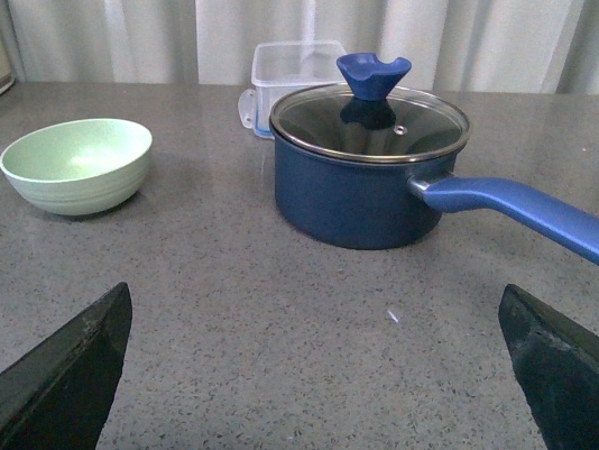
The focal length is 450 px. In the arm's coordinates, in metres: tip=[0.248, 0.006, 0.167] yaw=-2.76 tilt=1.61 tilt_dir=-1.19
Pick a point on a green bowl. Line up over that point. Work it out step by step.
Green bowl: at (76, 167)
Going straight down, the gripper lands: below the picture
Gap right in the picture: about -0.220 m
Gap up in the picture: about 0.353 m
Picture right, in the arm's axes = (cos(yaw), sin(yaw)) = (cos(-2.76), sin(-2.76)) = (-0.928, -0.372)
Picture up, in the arm's axes = (-sin(yaw), cos(yaw)) = (0.372, -0.928)
Move = gap right * picture right + gap up * picture up = -0.220 * (-0.928, -0.372) + 0.353 * (0.372, -0.928) = (0.335, -0.246) m
New position = tip + move = (0.248, 0.006) + (0.335, -0.246) = (0.583, -0.240) m
Distance to move = sqrt(0.335^2 + (-0.246)^2) = 0.416 m
Lined up before the move (within 0.02 m)? 0.416 >= 0.02, so no
